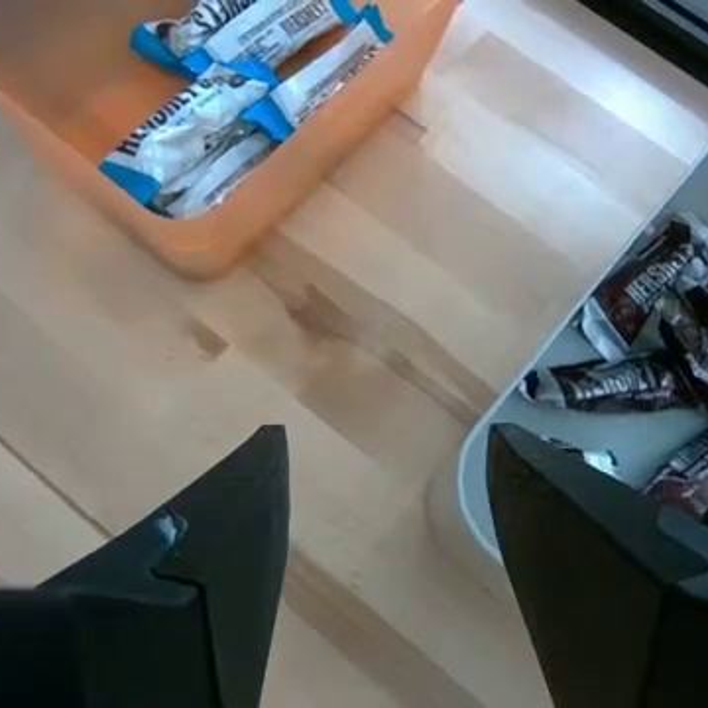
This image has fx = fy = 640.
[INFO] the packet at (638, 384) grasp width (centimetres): 2.0
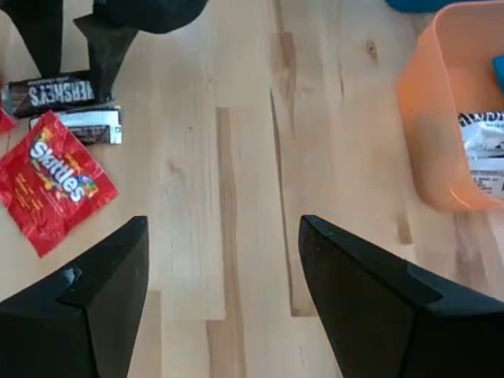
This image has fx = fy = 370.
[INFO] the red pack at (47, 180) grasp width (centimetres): 7.3
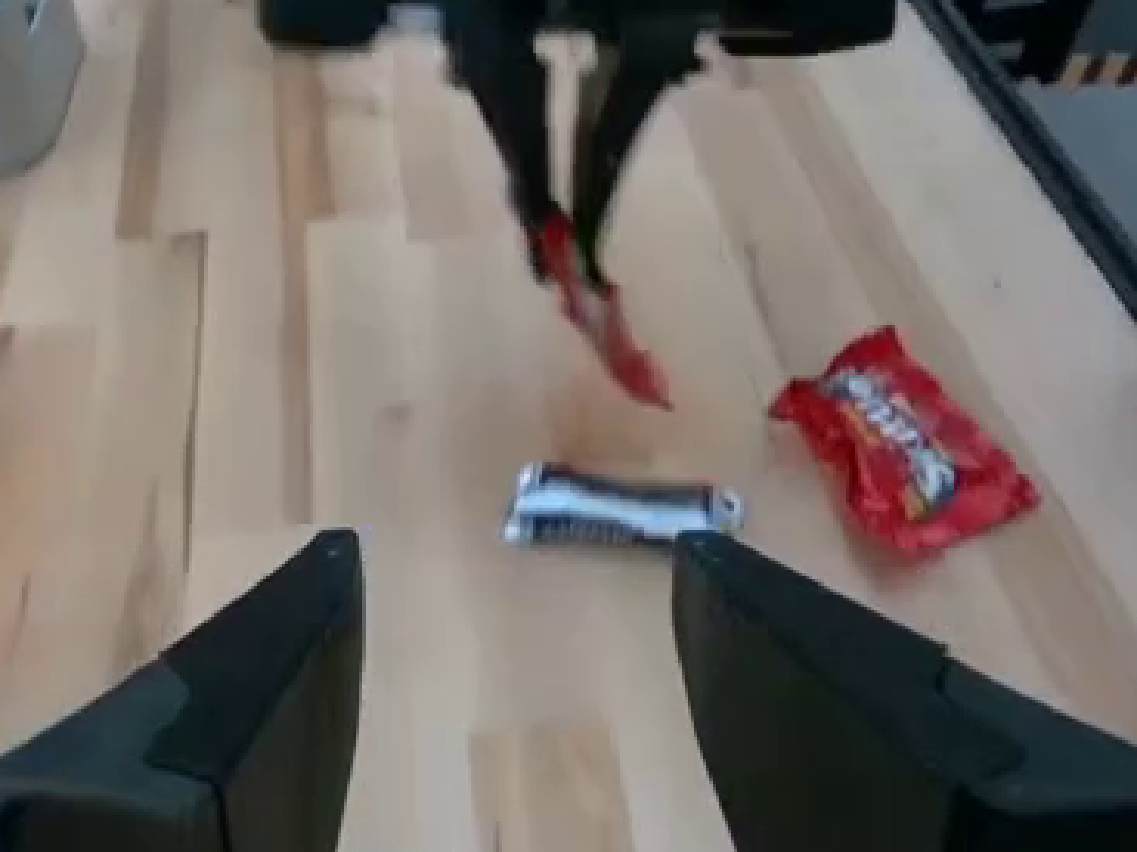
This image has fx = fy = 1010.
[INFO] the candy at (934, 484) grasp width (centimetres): 7.0
